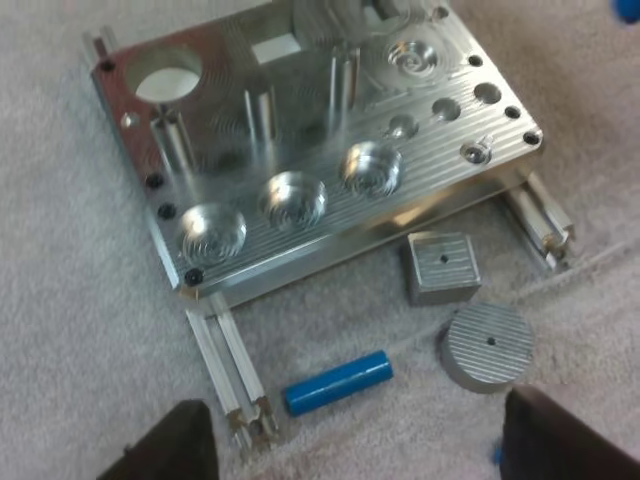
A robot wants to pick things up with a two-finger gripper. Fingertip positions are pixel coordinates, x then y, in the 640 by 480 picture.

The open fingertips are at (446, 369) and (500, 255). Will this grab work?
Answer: No

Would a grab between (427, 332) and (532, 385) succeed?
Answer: Yes

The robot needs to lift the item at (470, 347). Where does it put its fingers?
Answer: [[434, 325], [531, 376]]

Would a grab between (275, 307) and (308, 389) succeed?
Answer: No

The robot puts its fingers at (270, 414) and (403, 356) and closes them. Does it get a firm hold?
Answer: No

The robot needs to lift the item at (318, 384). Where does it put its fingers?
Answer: [[326, 354], [351, 415]]

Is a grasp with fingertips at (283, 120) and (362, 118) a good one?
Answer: No

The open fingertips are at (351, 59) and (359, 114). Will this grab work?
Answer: Yes

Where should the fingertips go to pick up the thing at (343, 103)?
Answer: [[305, 86], [382, 85]]

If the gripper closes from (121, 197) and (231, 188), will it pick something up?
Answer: No

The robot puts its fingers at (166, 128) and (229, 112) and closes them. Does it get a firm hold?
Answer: No

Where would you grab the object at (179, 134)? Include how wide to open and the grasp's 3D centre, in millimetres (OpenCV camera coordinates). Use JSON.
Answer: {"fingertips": [[143, 157], [207, 137]], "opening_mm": 39, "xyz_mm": [-92, -61, 358]}

